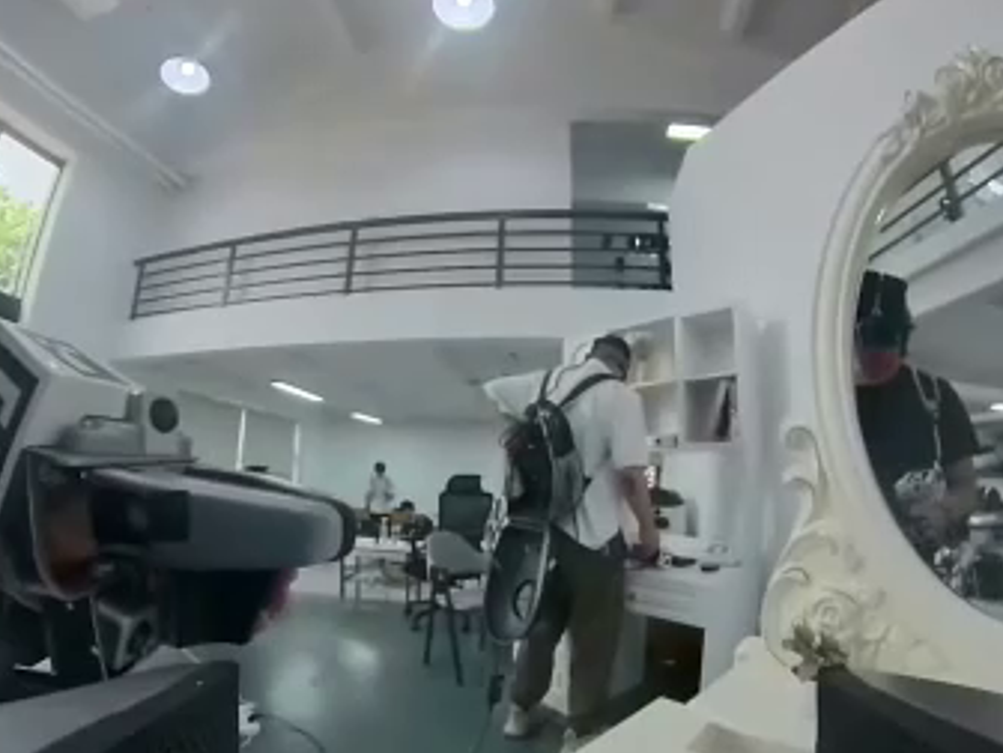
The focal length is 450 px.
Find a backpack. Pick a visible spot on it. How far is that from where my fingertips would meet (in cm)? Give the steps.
Where the fingertips would meet: pixel (499, 658), depth ~ 10.7 cm
Backpack: pixel (544, 461), depth ~ 154.4 cm
Forward = object depth - fingertip depth = 154.4 - 10.7 = 143.7 cm
Right of the fingertips ~ 6.6 cm
Down from the fingertips ~ -0.2 cm
Distance = sqrt(forward**2 + right**2 + down**2) = sqrt(143.7**2 + 6.6**2 + (-0.2)**2) = 143.9 cm
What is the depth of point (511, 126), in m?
4.02
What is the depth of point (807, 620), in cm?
47.5
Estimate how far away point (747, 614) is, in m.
1.80
